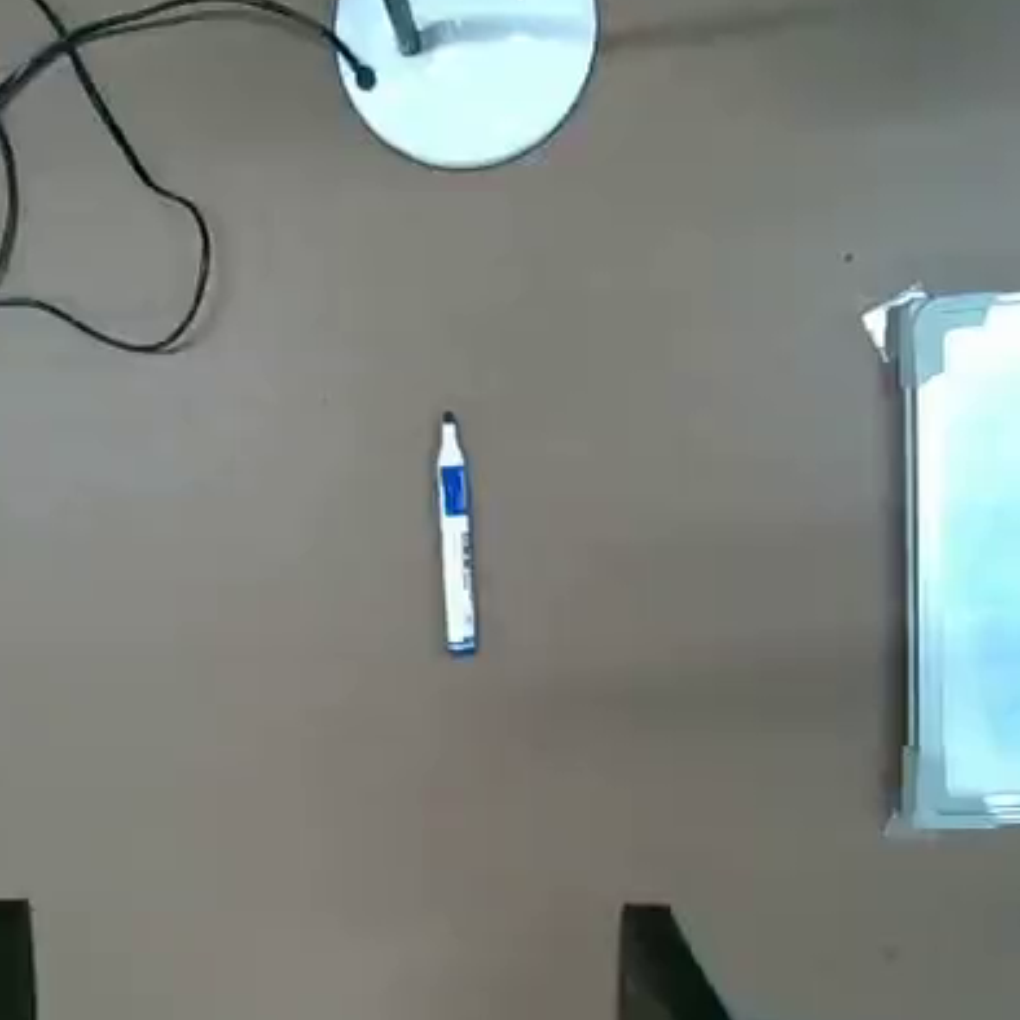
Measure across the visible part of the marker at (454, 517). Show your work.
Actual size ≈ 13.7 cm
Edge pixels: (449, 412), (462, 655)
Size in the image = √((462 - 449)² + (655 - 412)²) = 243 px
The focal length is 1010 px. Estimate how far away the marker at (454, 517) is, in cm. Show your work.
Distance from the camera = focal length · actual size / size in the image = 1010 · 13.7 / 243 = 56.9 cm
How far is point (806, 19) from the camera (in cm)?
53.1
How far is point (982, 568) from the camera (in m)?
0.553
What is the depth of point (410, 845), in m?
0.597
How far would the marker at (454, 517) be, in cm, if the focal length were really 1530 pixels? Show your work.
Distance from the camera = focal length · actual size / size in the image = 1530 · 13.7 / 243 = 86.3 cm
